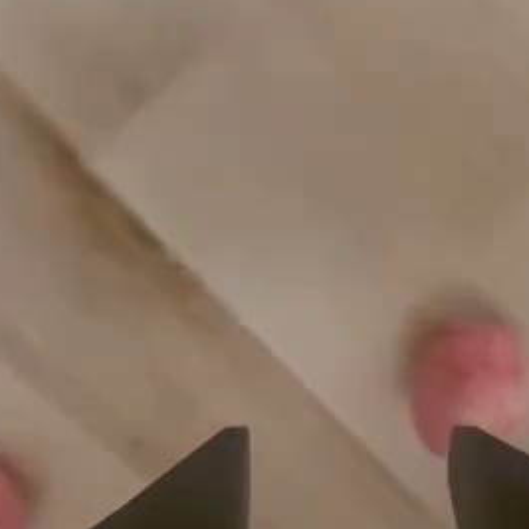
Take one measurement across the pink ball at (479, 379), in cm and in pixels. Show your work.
True size: about 3.0 cm
Edge pixels: (411, 399), (527, 366)
Apparent size = sqrt((527 - 411)^2 + (399 - 366)^2) = 121 px
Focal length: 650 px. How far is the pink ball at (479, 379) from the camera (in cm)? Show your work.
Depth = focal length * true size / apparent size = 650 * 3.0 / 121 = 16.1 cm
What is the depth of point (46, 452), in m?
0.162
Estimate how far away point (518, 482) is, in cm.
8.3
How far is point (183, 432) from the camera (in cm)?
16.4
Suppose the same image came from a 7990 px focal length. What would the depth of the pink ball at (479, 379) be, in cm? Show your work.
Depth = focal length * true size / apparent size = 7990 * 3.0 / 121 = 198.1 cm
